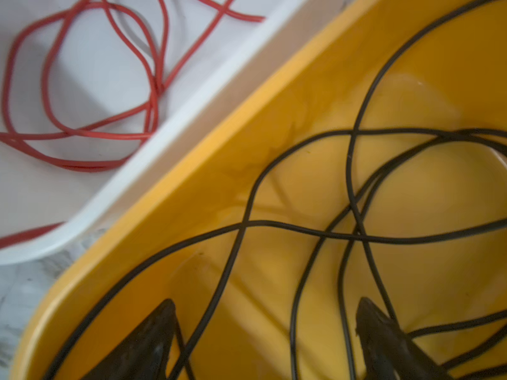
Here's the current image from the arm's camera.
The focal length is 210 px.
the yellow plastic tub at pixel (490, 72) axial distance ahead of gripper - 4.9 cm
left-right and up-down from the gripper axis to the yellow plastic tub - right 10.6 cm, up 8.8 cm
